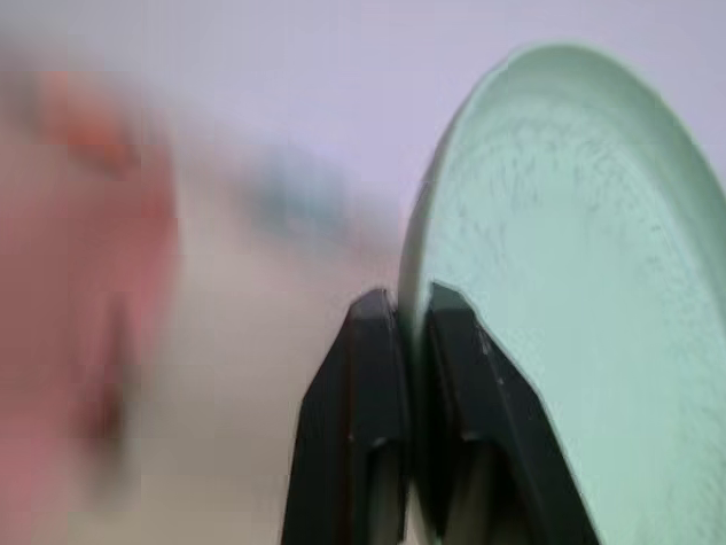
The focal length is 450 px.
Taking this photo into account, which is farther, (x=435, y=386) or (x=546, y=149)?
(x=546, y=149)

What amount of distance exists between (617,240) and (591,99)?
0.054 meters

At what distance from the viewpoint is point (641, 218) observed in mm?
183

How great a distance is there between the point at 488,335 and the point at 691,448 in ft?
0.504

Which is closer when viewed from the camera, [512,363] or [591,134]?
[512,363]

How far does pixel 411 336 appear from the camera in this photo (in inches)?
3.07

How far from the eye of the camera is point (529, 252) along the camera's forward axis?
14.2 centimetres

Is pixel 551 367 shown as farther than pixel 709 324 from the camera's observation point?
No

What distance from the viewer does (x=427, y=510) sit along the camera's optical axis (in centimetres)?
7.1

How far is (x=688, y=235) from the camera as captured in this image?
19.5cm

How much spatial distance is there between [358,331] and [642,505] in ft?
0.449

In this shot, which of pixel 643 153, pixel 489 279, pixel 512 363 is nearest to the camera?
pixel 512 363

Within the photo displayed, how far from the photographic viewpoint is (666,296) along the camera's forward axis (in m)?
0.187

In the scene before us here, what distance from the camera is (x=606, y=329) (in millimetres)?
163

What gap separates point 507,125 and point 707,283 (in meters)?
0.131

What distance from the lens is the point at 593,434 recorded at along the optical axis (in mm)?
146

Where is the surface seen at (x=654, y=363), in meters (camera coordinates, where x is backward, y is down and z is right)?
(-0.176, 0.035, 0.113)

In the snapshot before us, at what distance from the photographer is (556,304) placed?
0.485 feet

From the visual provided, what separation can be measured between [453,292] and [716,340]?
0.175 metres

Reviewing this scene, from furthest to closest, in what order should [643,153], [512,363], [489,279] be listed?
[643,153] > [489,279] > [512,363]

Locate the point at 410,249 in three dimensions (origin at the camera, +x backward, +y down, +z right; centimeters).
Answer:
(-8.6, -0.4, 0.9)

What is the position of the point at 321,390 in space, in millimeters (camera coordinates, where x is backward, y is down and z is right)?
(-68, 18, -6)

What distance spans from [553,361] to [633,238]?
0.074 meters
